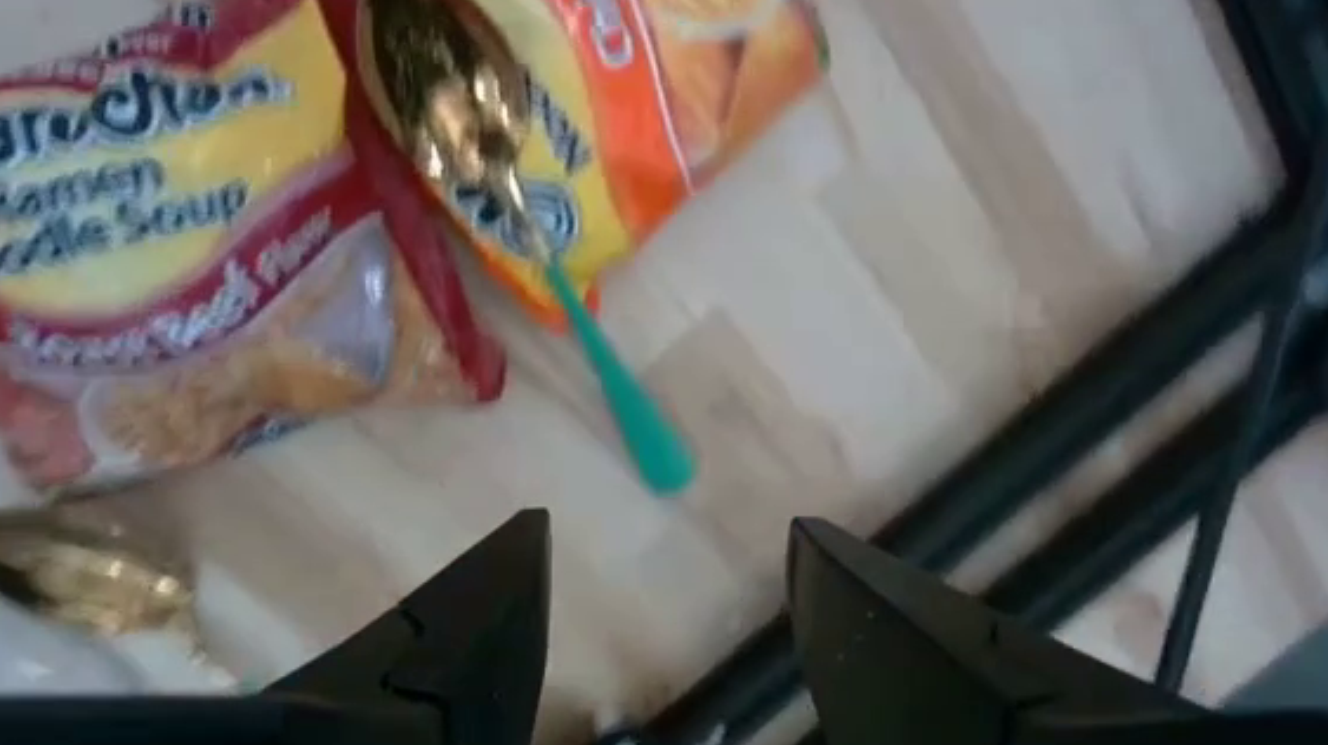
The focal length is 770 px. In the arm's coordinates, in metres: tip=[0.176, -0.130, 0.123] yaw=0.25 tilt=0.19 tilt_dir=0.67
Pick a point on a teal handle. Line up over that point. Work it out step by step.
Teal handle: at (553, 269)
Going straight down, the gripper lands at: (557, 353)
Gap right in the image: about -0.003 m
Gap up in the image: about 0.029 m
Image right, in the arm's axes = (cos(yaw), sin(yaw)) = (cos(0.25), sin(0.25)) = (0.969, 0.247)
Image up, in the arm's axes = (-sin(yaw), cos(yaw)) = (-0.247, 0.969)
Move = gap right * image right + gap up * image up = -0.003 * (0.969, 0.247) + 0.029 * (-0.247, 0.969) = (-0.010, 0.027) m
New position = tip + move = (0.176, -0.130) + (-0.010, 0.027) = (0.166, -0.103) m
Distance to move = sqrt((-0.010)^2 + 0.027^2) = 0.029 m
Lined up to begin with (within 0.02 m)? 0.029 >= 0.02, so no
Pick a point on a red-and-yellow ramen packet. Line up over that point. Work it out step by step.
Red-and-yellow ramen packet: at (156, 225)
Going straight down, the gripper lands at: (557, 353)
Gap right in the image: about -0.093 m
Gap up in the image: about 0.042 m
Image right, in the arm's axes = (cos(yaw), sin(yaw)) = (cos(0.25), sin(0.25)) = (0.969, 0.247)
Image up, in the arm's axes = (-sin(yaw), cos(yaw)) = (-0.247, 0.969)
Move = gap right * image right + gap up * image up = -0.093 * (0.969, 0.247) + 0.042 * (-0.247, 0.969) = (-0.100, 0.018) m
New position = tip + move = (0.176, -0.130) + (-0.100, 0.018) = (0.076, -0.112) m
Distance to move = sqrt((-0.100)^2 + 0.018^2) = 0.102 m
Lined up to begin with (within 0.02 m)? 0.102 >= 0.02, so no
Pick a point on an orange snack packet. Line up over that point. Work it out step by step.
Orange snack packet: at (671, 57)
Going straight down, the gripper lands at: (557, 353)
Gap right in the image: about 0.026 m
Gap up in the image: about 0.081 m
Image right, in the arm's axes = (cos(yaw), sin(yaw)) = (cos(0.25), sin(0.25)) = (0.969, 0.247)
Image up, in the arm's axes = (-sin(yaw), cos(yaw)) = (-0.247, 0.969)
Move = gap right * image right + gap up * image up = 0.026 * (0.969, 0.247) + 0.081 * (-0.247, 0.969) = (0.005, 0.085) m
New position = tip + move = (0.176, -0.130) + (0.005, 0.085) = (0.181, -0.045) m
Distance to move = sqrt(0.005^2 + 0.085^2) = 0.085 m
Lined up to begin with (within 0.02 m)? 0.085 >= 0.02, so no
